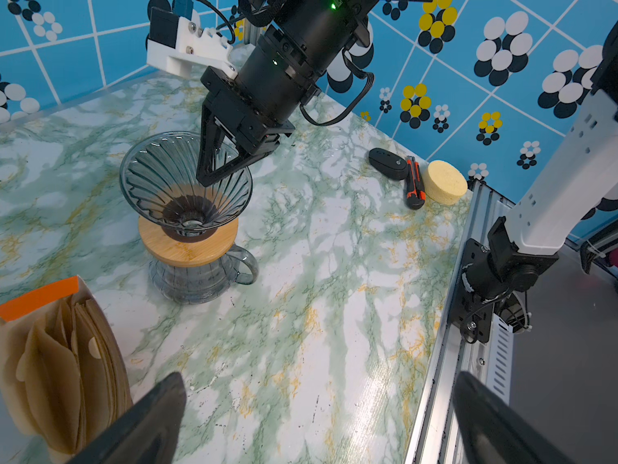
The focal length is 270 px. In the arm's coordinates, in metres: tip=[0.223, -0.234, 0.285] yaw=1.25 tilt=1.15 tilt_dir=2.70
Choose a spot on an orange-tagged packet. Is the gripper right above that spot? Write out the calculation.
Orange-tagged packet: at (35, 300)
Where the gripper would land: (247, 436)
Gap right in the picture ≈ -0.189 m
Gap up in the picture ≈ 0.076 m
Picture right, in the arm's axes = (cos(yaw), sin(yaw)) = (cos(1.25), sin(1.25)) = (0.315, 0.949)
Picture up, in the arm's axes = (-sin(yaw), cos(yaw)) = (-0.949, 0.315)
Move = gap right * picture right + gap up * picture up = -0.189 * (0.315, 0.949) + 0.076 * (-0.949, 0.315) = (-0.132, -0.155) m
Target = tip + move = (0.223, -0.234) + (-0.132, -0.155) = (0.091, -0.389) m
Length of the move = sqrt((-0.132)^2 + (-0.155)^2) = 0.204 m
Lined up (within 0.02 m)? 0.204 >= 0.02, so no
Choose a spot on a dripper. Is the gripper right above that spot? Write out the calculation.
Dripper: at (158, 178)
Where the gripper would land: (247, 436)
Gap right in the picture ≈ -0.128 m
Gap up in the picture ≈ 0.188 m
Picture right, in the arm's axes = (cos(yaw), sin(yaw)) = (cos(1.25), sin(1.25)) = (0.315, 0.949)
Picture up, in the arm's axes = (-sin(yaw), cos(yaw)) = (-0.949, 0.315)
Move = gap right * picture right + gap up * picture up = -0.128 * (0.315, 0.949) + 0.188 * (-0.949, 0.315) = (-0.219, -0.062) m
Target = tip + move = (0.223, -0.234) + (-0.219, -0.062) = (0.004, -0.296) m
Length of the move = sqrt((-0.219)^2 + (-0.062)^2) = 0.228 m
Lined up (within 0.02 m)? 0.228 >= 0.02, so no
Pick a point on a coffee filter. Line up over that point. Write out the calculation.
Coffee filter: at (50, 379)
Where the gripper would land: (247, 436)
Gap right in the picture ≈ -0.167 m
Gap up in the picture ≈ 0.031 m
Picture right, in the arm's axes = (cos(yaw), sin(yaw)) = (cos(1.25), sin(1.25)) = (0.315, 0.949)
Picture up, in the arm's axes = (-sin(yaw), cos(yaw)) = (-0.949, 0.315)
Move = gap right * picture right + gap up * picture up = -0.167 * (0.315, 0.949) + 0.031 * (-0.949, 0.315) = (-0.082, -0.149) m
Target = tip + move = (0.223, -0.234) + (-0.082, -0.149) = (0.141, -0.383) m
Length of the move = sqrt((-0.082)^2 + (-0.149)^2) = 0.170 m
Lined up to begin with (within 0.02 m)? 0.170 >= 0.02, so no
